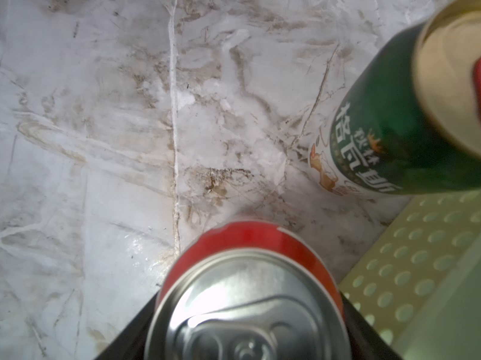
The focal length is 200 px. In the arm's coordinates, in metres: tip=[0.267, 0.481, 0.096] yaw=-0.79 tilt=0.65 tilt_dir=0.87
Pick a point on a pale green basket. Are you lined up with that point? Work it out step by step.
Pale green basket: at (443, 286)
Spot straight below the gripper: (256, 262)
Gap right in the image ≈ 0.081 m
Gap up in the image ≈ 0.007 m, ignoring height (the point only appears below the landing spot because of the viewpoint)
Image right, in the arm's axes = (cos(yaw), sin(yaw)) = (cos(-0.79), sin(-0.79)) = (0.704, -0.710)
Image up, in the arm's axes = (-sin(yaw), cos(yaw)) = (0.710, 0.704)
Move = gap right · image right + gap up · image up = 0.081 · (0.704, -0.710) + 0.007 · (0.710, 0.704) = (0.062, -0.053) m
New position = tip + move = (0.267, 0.481) + (0.062, -0.053) = (0.329, 0.428) m
Length of the move = √(0.062² + (-0.053)²) = 0.082 m
Lined up (within 0.02 m)? 0.082 ≥ 0.02, so no
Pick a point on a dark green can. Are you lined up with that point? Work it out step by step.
Dark green can: at (393, 144)
Spot straight below the gripper: (256, 262)
Gap right in the image ≈ 0.053 m
Gap up in the image ≈ 0.058 m
Image right, in the arm's axes = (cos(yaw), sin(yaw)) = (cos(-0.79), sin(-0.79)) = (0.704, -0.710)
Image up, in the arm's axes = (-sin(yaw), cos(yaw)) = (0.710, 0.704)
Move = gap right · image right + gap up · image up = 0.053 · (0.704, -0.710) + 0.058 · (0.710, 0.704) = (0.078, 0.003) m
New position = tip + move = (0.267, 0.481) + (0.078, 0.003) = (0.345, 0.484) m
Length of the move = √(0.078² + 0.003²) = 0.078 m
Lined up (within 0.02 m)? 0.078 ≥ 0.02, so no
